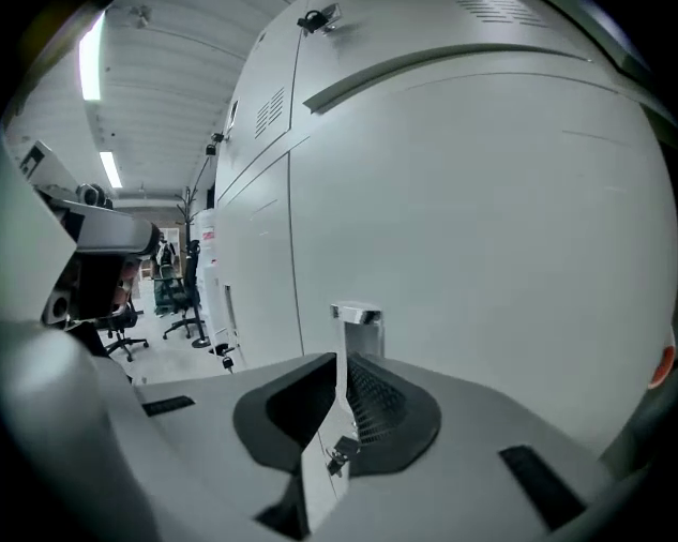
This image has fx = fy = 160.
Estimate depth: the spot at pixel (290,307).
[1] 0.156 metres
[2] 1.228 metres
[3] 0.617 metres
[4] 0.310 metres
[1]

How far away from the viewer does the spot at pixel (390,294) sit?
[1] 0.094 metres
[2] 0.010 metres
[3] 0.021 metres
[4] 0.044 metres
[1]

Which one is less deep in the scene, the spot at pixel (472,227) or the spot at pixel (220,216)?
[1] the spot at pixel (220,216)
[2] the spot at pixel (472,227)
[2]

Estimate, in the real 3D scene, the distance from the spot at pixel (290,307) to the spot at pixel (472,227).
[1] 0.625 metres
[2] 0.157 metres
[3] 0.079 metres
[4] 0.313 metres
[2]

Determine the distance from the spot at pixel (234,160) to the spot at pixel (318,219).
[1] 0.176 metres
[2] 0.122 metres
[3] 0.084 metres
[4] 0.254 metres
[4]

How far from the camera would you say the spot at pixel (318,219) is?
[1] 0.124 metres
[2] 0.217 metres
[1]

